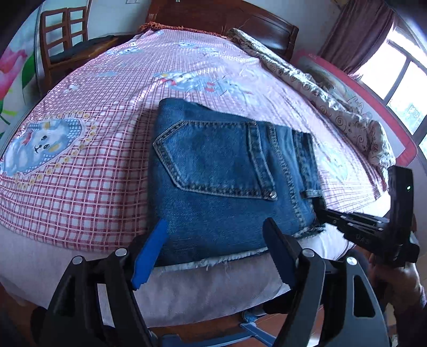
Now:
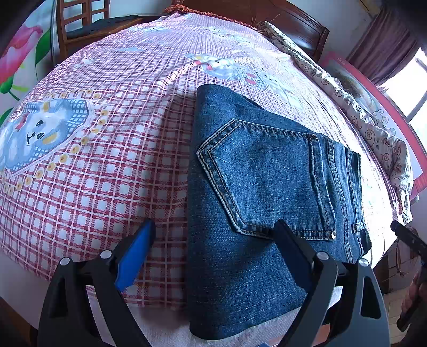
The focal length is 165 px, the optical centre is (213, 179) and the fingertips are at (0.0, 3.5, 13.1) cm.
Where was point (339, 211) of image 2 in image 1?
[280, 177]
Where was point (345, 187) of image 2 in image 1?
[289, 160]
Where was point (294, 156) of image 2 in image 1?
[230, 139]
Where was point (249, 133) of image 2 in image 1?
[192, 128]
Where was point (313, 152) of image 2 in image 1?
[250, 134]
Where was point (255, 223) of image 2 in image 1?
[194, 183]
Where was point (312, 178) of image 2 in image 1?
[249, 153]
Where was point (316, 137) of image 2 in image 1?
[254, 124]
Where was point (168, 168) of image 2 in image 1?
[138, 158]
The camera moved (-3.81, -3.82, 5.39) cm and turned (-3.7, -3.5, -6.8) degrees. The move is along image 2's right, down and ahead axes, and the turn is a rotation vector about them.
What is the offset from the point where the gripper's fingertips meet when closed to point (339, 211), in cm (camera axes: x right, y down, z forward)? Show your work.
Match in image 1: (280, 177)
Lens distortion: too large to triangulate
Depth by eye ≈ 13.8 cm
Right of the camera ≈ 13.7 cm
Down from the camera ≈ 3.4 cm
From the fingertips = (right, down, depth) − fingertips = (13.7, 3.4, 13.8) − (0.0, 3.5, 13.1) = (13.7, -0.1, 0.7) cm
Between the fingers? no
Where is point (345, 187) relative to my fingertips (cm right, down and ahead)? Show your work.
Match in image 1: (289, 160)
Lens distortion: too large to triangulate
Depth by eye ≈ 16.1 cm
Right of the camera ≈ 16.9 cm
Down from the camera ≈ 1.0 cm
From the fingertips = (right, down, depth) − fingertips = (16.9, 1.0, 16.1) − (0.0, 3.5, 13.1) = (16.9, -2.5, 3.0) cm
Between the fingers? no
